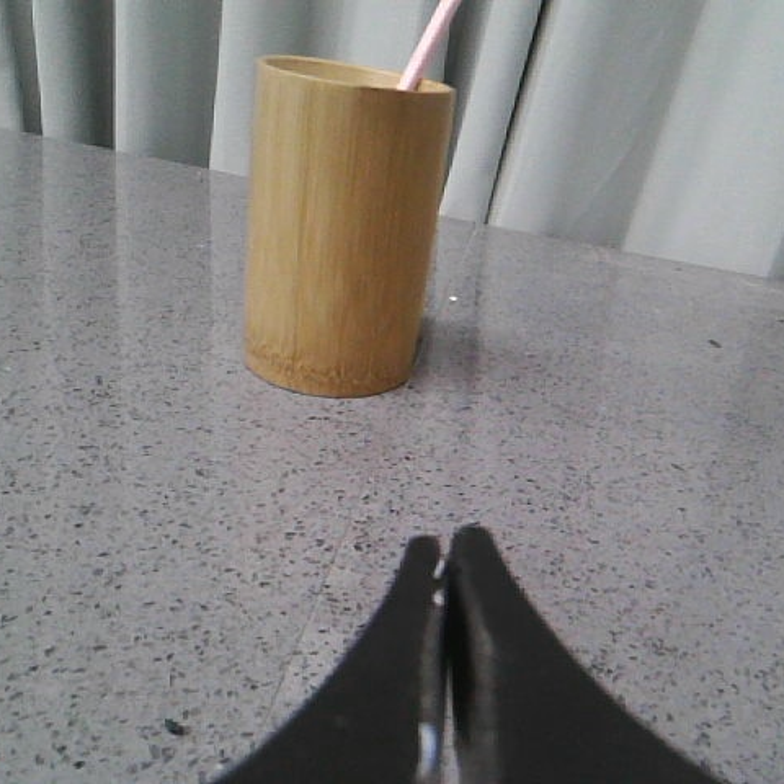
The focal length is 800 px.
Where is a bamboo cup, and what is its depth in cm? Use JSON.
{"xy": [347, 227], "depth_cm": 31.1}
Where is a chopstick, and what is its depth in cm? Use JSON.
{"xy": [428, 41], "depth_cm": 35.4}
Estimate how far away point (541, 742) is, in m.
0.066
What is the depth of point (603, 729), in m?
0.068
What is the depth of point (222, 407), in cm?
32.3
